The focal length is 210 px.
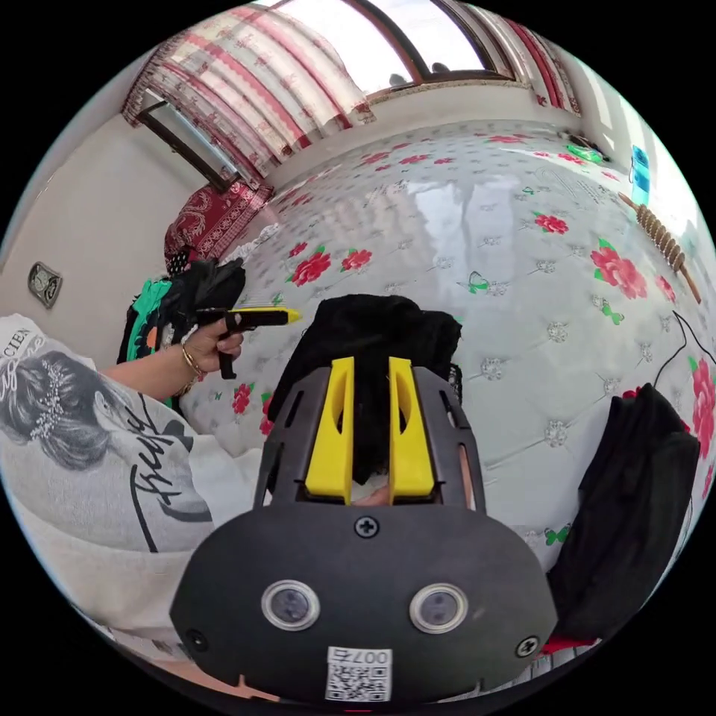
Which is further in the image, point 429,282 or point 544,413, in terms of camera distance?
point 429,282

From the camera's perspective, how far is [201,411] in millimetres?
596

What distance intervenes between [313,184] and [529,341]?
1.743 metres

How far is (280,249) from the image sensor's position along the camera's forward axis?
0.822 metres

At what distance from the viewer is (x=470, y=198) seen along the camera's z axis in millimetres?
440

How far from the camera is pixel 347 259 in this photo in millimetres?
541

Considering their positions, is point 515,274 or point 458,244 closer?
point 515,274

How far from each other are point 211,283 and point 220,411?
0.745 meters

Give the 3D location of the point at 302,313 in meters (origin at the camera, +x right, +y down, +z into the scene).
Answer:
(-0.152, -0.142, 0.529)

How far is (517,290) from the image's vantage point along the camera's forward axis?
29.5cm

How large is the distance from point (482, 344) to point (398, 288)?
209 mm

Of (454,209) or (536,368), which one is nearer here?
(536,368)

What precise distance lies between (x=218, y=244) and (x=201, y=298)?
1230 millimetres

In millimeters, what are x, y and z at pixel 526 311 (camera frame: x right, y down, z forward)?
(275, -93, 276)

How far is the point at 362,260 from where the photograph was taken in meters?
0.509

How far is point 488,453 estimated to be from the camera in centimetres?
23.3

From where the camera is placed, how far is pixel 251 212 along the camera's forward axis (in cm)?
166.3

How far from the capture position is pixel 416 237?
0.460 metres

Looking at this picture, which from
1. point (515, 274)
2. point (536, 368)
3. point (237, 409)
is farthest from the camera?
point (237, 409)

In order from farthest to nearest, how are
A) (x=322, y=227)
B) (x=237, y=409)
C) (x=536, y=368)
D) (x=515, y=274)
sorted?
(x=322, y=227) → (x=237, y=409) → (x=515, y=274) → (x=536, y=368)

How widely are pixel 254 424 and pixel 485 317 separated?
524 millimetres

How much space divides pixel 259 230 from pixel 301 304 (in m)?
1.240

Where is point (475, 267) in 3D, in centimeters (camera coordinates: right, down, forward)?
(22.8, -19.8, 35.1)
